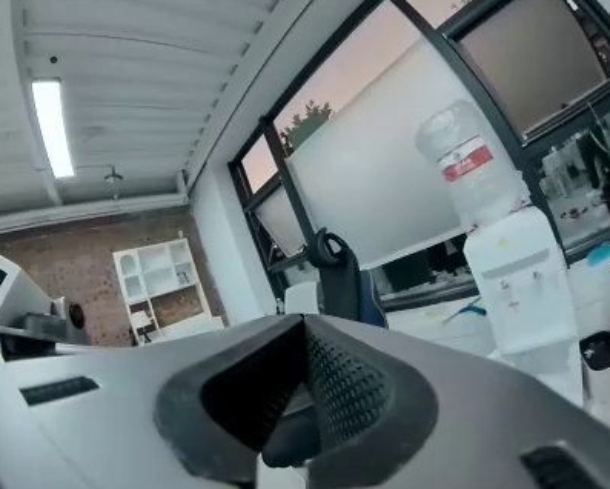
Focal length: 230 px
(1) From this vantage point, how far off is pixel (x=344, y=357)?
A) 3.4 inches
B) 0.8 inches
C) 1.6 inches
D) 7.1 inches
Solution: A)
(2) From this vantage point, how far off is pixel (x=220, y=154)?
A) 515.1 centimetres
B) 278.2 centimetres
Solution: B)
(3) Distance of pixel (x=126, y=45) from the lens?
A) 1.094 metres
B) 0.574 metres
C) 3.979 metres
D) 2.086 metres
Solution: A)
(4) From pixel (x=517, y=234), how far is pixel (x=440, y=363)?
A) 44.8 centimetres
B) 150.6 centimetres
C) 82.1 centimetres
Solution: C)
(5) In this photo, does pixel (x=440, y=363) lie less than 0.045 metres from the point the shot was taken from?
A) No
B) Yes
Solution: A)
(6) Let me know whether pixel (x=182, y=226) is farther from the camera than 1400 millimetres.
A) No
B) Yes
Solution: B)
